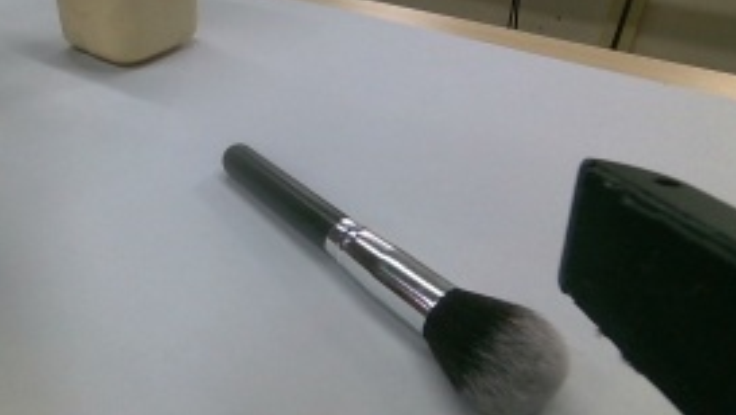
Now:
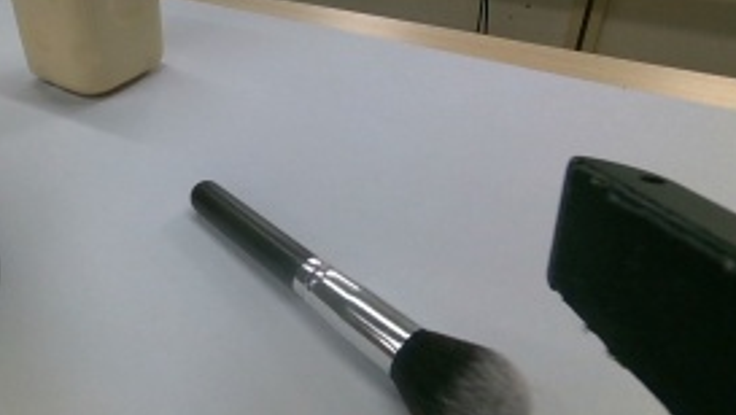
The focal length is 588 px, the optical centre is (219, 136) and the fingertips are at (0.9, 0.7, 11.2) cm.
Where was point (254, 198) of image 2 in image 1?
[285, 164]
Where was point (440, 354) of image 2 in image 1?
[477, 311]
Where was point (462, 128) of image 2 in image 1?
[495, 110]
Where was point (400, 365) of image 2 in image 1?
[434, 322]
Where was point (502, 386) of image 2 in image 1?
[541, 342]
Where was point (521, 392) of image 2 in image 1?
[560, 349]
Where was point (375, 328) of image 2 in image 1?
[410, 287]
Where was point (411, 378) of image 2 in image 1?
[445, 334]
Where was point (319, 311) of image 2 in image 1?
[351, 270]
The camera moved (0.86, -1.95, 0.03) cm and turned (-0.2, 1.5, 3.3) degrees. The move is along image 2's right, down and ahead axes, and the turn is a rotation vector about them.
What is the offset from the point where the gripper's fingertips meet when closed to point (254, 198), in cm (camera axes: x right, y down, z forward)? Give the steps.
Same point in image 1: (285, 164)
Lens distortion: small
Without the rotation = (285, 164) rotated by (0.2, -1.5, -3.3) degrees = (271, 158)
Shift in y = 158 - 198 = -40 px
Pixels from centre = 158 - 136 = 22 px
Depth = (focal length * move down - pixels from centre * move ahead) / shift = (588 * (-1.95) - 22 * 0.03) / (-40) = (-1146.6 - 0.66) / (-40) = -1147.26 / (-40) = 28.7 cm
Right of the camera = (x - centre x) * depth / focal length = (254 - 219) * 28.7 / 588 = 1.7 cm
Down from the camera = (y - centre y) * depth / focal length = (198 - 136) * 28.7 / 588 = 3.0 cm
Offset = (right, down, depth) - fingertips = (1.7, 3.0, 28.7) - (0.9, 0.7, 11.2) = (0.8, 2.3, 17.5) cm
Would the fingertips close on that exact spot? no
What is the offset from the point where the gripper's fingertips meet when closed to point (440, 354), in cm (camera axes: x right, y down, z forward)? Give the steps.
Same point in image 1: (477, 311)
Lens distortion: small
Without the rotation = (477, 311) rotated by (0.2, -1.5, -3.3) degrees = (468, 292)
Shift in y = 292 - 354 = -62 px
Pixels from centre = 292 - 136 = 156 px
Depth = (focal length * move down - pixels from centre * move ahead) / shift = (588 * (-1.95) - 156 * 0.03) / (-62) = (-1146.6 - 4.68) / (-62) = -1151.28 / (-62) = 18.6 cm
Right of the camera = (x - centre x) * depth / focal length = (440 - 219) * 18.6 / 588 = 7.0 cm
Down from the camera = (y - centre y) * depth / focal length = (354 - 136) * 18.6 / 588 = 6.9 cm
Offset = (right, down, depth) - fingertips = (7.0, 6.9, 18.6) - (0.9, 0.7, 11.2) = (6.1, 6.2, 7.4) cm
Would the fingertips close on that exact spot? no
